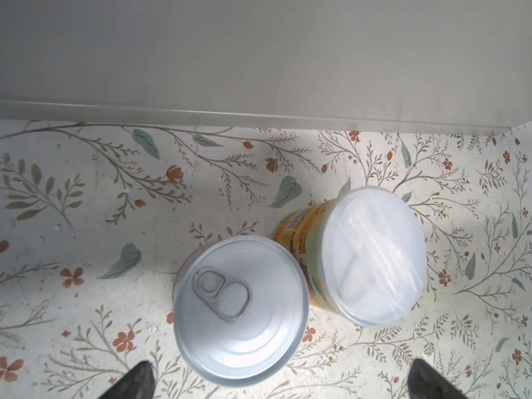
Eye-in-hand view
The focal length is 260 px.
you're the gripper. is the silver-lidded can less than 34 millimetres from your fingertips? No.
